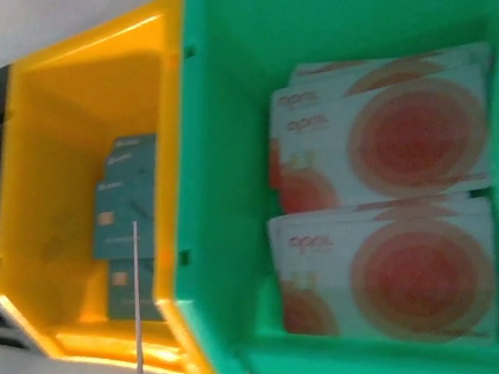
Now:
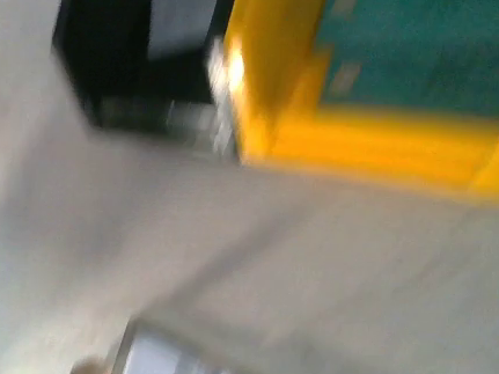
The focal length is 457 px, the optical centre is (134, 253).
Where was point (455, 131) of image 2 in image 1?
[162, 338]
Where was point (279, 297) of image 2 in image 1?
out of view
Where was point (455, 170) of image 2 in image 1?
[178, 363]
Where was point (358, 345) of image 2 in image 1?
out of view
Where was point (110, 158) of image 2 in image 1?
out of view
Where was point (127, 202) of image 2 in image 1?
out of view
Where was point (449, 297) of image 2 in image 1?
out of view
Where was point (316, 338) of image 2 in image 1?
out of view
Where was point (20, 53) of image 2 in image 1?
out of view
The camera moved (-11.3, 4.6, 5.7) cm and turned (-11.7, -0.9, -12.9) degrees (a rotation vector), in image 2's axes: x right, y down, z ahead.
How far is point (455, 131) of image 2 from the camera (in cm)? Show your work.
Match in image 1: (162, 338)
Lens distortion: small
With the camera's turn undone = (162, 338) rotated by (11.7, 0.9, 12.9) degrees = (160, 249)
Disparity in x = 160 - 455 = -295 px
Pixels from centre = 160 - 134 = 26 px
Depth = (focal length * move right - pixels from centre * move ahead) / disparity = (457 * (-11.3) - 26 * 5.7) / (-295) = (-5164.1 - 148.2) / (-295) = -5312.3 / (-295) = 18.0 cm
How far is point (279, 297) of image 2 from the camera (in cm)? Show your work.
Match in image 1: out of view, so can't triangulate
Depth by eye ~ 26.0 cm
